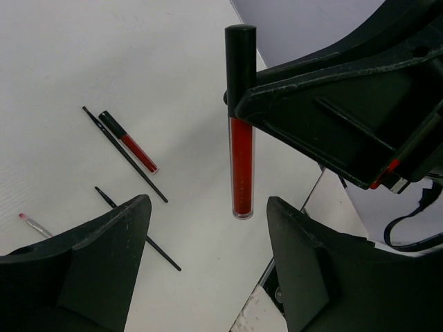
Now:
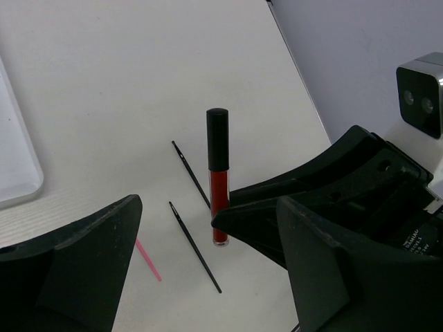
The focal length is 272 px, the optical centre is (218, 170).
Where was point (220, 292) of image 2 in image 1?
[179, 270]
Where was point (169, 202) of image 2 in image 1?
[95, 187]
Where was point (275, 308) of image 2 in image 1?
[239, 265]
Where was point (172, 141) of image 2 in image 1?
[83, 107]
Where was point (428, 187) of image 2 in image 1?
moved
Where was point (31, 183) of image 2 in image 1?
out of view
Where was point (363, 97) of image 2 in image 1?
[303, 19]
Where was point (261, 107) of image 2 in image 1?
[190, 44]
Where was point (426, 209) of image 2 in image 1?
moved
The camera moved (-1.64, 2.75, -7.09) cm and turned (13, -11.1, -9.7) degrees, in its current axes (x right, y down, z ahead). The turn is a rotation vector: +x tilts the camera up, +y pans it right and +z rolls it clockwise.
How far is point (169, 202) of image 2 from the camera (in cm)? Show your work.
In image 1: (95, 187)
Lens distortion: small
Without the rotation = (95, 187) rotated by (-13, 11.1, 9.7) degrees = (145, 231)
Shift in y = 231 - 202 = 29 px
Pixels from centre = 231 - 170 = 61 px
Depth = (focal length * move down - pixels from centre * move ahead) / shift = (272 * 2.75 - 61 * (-7.09)) / 29 = (748 - (-432.49)) / 29 = 1180.49 / 29 = 40.7 cm
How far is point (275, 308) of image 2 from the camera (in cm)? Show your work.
In image 1: (239, 265)
Lens distortion: small
Without the rotation = (239, 265) rotated by (-13, 11.1, 9.7) degrees = (274, 353)
Shift in y = 353 - 308 = 45 px
Pixels from centre = 353 - 170 = 183 px
Depth = (focal length * move down - pixels from centre * move ahead) / shift = (272 * 2.75 - 183 * (-7.09)) / 45 = (748 - (-1297.47)) / 45 = 2045.47 / 45 = 45.5 cm
